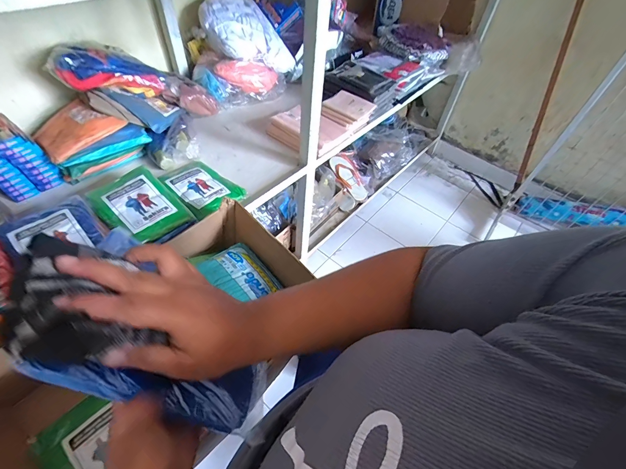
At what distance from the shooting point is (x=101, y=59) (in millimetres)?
777

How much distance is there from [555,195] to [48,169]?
220.1 cm

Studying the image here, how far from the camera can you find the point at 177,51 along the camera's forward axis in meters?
1.01

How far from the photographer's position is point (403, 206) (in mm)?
1718

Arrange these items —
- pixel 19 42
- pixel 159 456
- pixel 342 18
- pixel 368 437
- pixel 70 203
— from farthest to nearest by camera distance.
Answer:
pixel 342 18 → pixel 19 42 → pixel 70 203 → pixel 159 456 → pixel 368 437

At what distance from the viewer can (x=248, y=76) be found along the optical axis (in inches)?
40.99

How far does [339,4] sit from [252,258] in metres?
1.09

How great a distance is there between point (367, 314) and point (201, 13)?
107.4cm

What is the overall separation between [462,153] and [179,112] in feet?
5.60

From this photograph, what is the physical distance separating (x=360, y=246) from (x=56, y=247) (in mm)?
1367

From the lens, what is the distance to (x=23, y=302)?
7.76 inches

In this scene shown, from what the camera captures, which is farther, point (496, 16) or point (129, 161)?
point (496, 16)

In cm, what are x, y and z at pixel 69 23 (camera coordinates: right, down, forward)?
(-64.1, -55.5, 80.9)

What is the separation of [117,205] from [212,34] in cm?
64.8

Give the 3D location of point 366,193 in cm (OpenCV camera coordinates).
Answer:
(26.1, -20.1, 150.3)

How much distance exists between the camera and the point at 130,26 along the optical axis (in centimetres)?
91.5

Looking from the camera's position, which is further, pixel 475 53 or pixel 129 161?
pixel 475 53

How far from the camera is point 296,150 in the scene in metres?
0.91

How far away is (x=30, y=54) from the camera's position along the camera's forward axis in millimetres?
778

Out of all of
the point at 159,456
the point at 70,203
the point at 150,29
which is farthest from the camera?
the point at 150,29

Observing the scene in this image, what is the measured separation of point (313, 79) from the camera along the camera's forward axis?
0.69 metres

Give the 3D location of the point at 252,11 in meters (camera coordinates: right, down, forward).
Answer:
(-0.211, -0.773, 1.068)

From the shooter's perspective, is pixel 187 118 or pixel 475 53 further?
pixel 475 53
